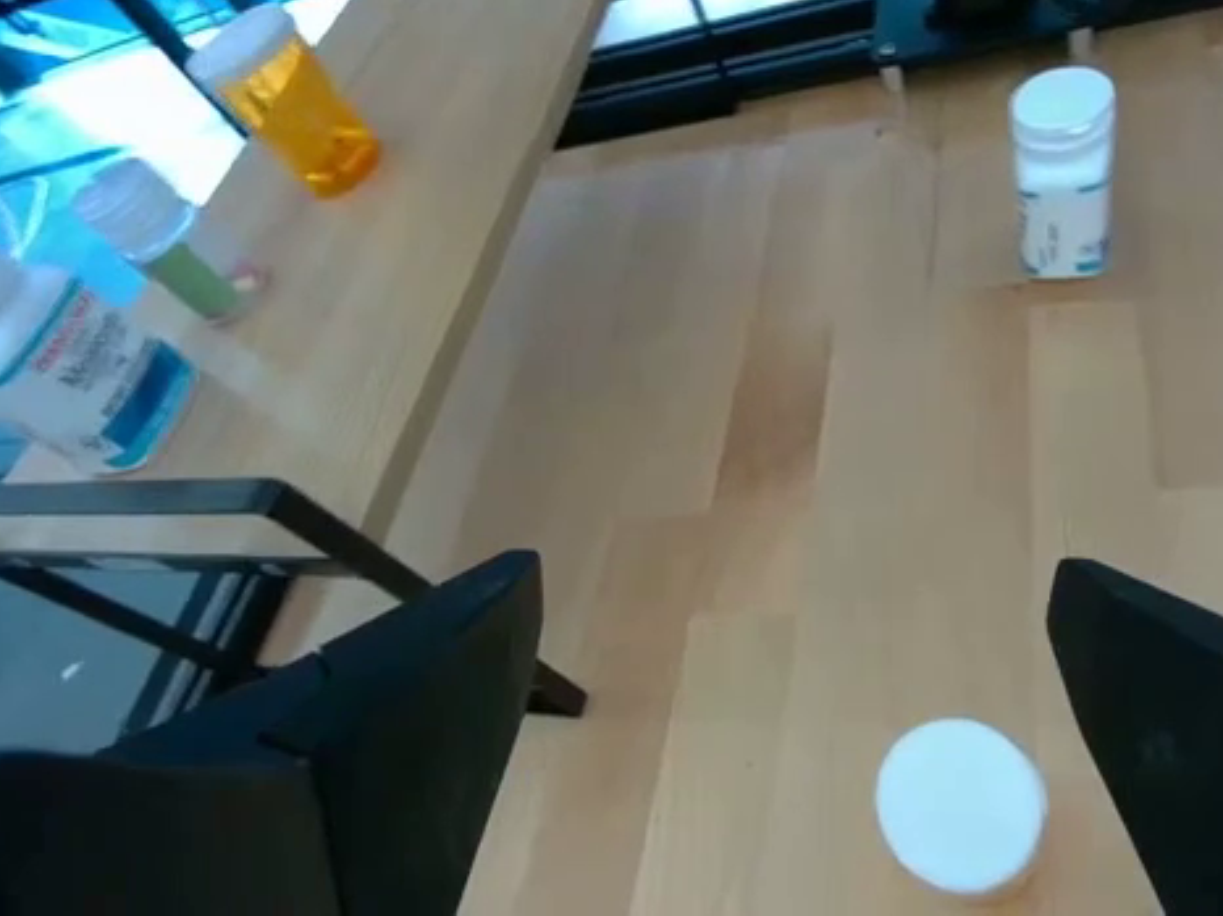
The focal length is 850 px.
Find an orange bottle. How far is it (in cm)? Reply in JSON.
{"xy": [255, 64], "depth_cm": 33.8}
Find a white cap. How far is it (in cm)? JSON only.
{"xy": [961, 788], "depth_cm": 23.6}
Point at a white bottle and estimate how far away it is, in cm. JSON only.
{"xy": [45, 363], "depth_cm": 27.8}
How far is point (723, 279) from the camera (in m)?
0.484
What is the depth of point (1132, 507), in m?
0.331
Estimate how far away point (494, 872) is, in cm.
33.8
